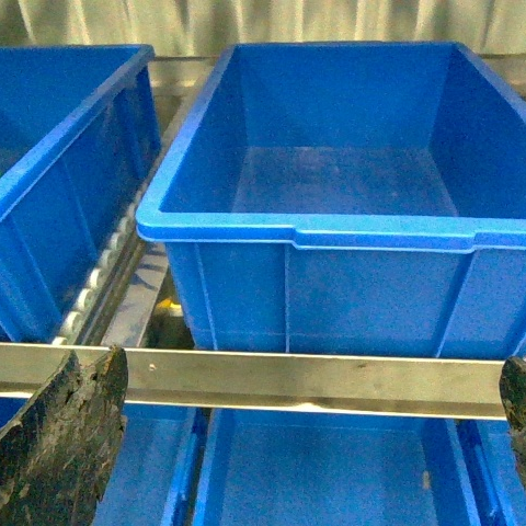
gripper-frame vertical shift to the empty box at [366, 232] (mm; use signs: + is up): -57
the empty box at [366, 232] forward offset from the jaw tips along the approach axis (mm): 189
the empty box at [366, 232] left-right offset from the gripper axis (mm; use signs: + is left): -51
